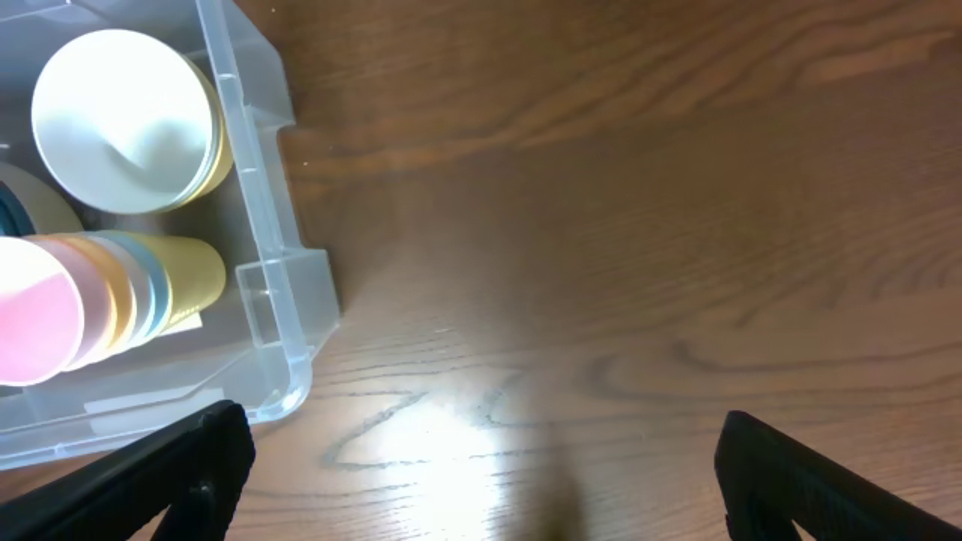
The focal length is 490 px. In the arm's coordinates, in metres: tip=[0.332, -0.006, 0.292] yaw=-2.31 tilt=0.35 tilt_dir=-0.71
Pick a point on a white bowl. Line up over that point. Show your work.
White bowl: at (130, 122)
Going straight down, the gripper lands at: (483, 282)
Error right in the image ≈ -0.254 m
Error up in the image ≈ 0.119 m
Image right, in the arm's axes = (cos(yaw), sin(yaw)) = (cos(-2.31), sin(-2.31)) = (-0.674, -0.739)
Image up, in the arm's axes = (-sin(yaw), cos(yaw)) = (0.739, -0.674)
Move = error right × image right + error up × image up = -0.254 × (-0.674, -0.739) + 0.119 × (0.739, -0.674) = (0.259, 0.108) m
Target = tip + move = (0.332, -0.006) + (0.259, 0.108) = (0.591, 0.102) m
Distance to move = √(0.259² + 0.108²) = 0.281 m
Lined up to begin with (within 0.02 m)? 0.281 ≥ 0.02, so no
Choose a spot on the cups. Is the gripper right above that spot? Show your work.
Cups: at (90, 301)
Going straight down, the gripper lands at: (483, 282)
Error right in the image ≈ -0.200 m
Error up in the image ≈ 0.006 m (as if seen from straight overhead; perspective puts the point's pixel below the landing spot)
Image right, in the arm's axes = (cos(yaw), sin(yaw)) = (cos(-2.31), sin(-2.31)) = (-0.674, -0.739)
Image up, in the arm's axes = (-sin(yaw), cos(yaw)) = (0.739, -0.674)
Move = error right × image right + error up × image up = -0.200 × (-0.674, -0.739) + 0.006 × (0.739, -0.674) = (0.139, 0.144) m
Target = tip + move = (0.332, -0.006) + (0.139, 0.144) = (0.471, 0.138) m
Distance to move = √(0.139² + 0.144²) = 0.200 m
Lined up (within 0.02 m)? 0.200 ≥ 0.02, so no
